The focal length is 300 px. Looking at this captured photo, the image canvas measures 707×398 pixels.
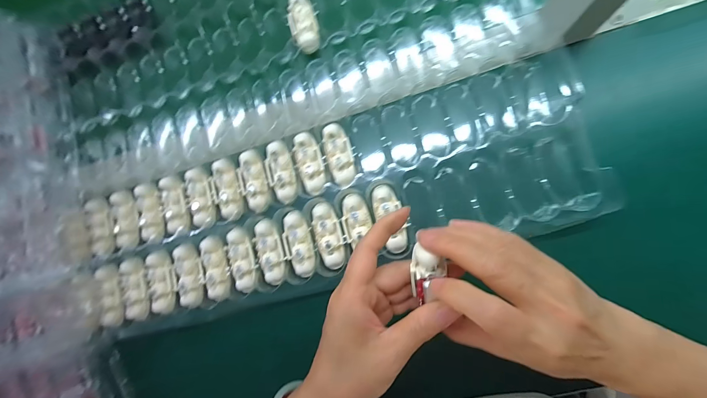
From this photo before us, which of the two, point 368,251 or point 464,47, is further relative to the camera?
point 464,47

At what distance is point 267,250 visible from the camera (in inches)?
11.92

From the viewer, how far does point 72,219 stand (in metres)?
0.312

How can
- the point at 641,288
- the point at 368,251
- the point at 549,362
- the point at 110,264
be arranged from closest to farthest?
the point at 549,362
the point at 368,251
the point at 641,288
the point at 110,264

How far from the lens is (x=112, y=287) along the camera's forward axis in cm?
32.1

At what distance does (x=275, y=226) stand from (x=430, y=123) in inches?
7.26

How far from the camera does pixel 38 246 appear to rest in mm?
286

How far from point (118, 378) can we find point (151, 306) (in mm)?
68

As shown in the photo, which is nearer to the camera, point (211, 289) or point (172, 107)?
point (211, 289)

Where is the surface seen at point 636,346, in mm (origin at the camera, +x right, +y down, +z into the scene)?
(177, 92, 190)

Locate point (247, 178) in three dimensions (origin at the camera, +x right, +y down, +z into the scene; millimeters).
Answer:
(-110, -21, 313)

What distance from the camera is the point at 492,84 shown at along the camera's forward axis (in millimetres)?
294

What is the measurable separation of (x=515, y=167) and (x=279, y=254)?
9.40 inches

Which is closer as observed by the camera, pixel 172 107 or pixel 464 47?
pixel 464 47

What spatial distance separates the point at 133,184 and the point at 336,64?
0.250m

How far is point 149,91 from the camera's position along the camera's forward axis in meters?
0.355

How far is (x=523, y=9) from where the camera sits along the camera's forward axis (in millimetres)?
287

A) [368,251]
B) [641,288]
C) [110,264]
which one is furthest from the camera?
[110,264]

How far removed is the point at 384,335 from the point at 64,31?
1.606 feet

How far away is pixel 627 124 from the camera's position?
10.92 inches

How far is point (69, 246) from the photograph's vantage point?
29.7cm

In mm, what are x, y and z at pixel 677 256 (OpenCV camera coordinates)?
(293, 52, 275)

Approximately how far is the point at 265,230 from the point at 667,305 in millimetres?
378
